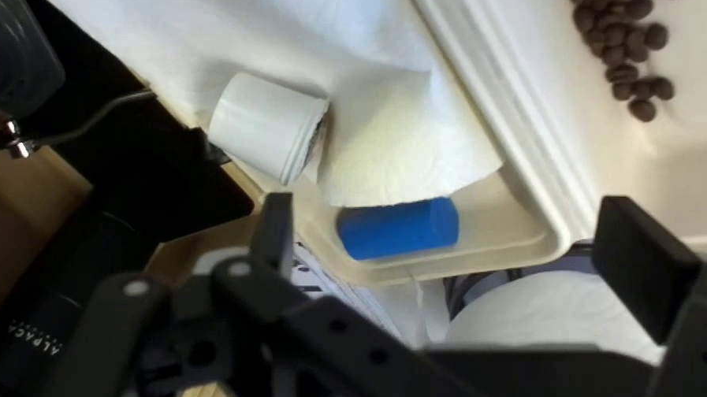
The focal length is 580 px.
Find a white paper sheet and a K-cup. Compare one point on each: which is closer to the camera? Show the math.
White paper sheet: pixel (299, 4), depth ≈ 19.3 cm
K-cup: pixel (266, 127), depth ≈ 21.6 cm
Comparison: 19.3 < 21.6
Answer: white paper sheet
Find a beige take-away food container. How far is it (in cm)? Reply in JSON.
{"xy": [511, 131], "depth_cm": 23.4}
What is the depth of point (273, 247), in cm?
12.7
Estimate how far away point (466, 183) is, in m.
0.241
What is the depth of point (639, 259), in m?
0.137
